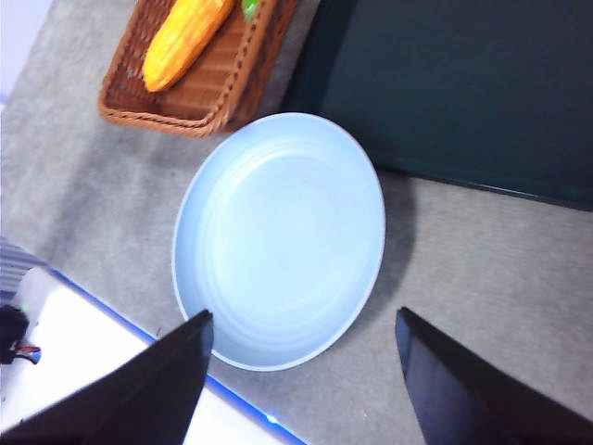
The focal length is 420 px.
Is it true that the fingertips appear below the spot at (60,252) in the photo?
yes
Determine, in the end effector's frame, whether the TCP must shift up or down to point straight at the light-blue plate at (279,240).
down
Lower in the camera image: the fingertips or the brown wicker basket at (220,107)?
the fingertips
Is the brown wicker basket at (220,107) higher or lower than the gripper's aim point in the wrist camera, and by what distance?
3.6 cm up
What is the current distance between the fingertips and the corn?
around 38.7 cm
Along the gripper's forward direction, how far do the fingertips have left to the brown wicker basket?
around 24.5 cm
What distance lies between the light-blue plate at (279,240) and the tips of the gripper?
around 22.5 cm
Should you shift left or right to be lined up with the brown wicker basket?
left
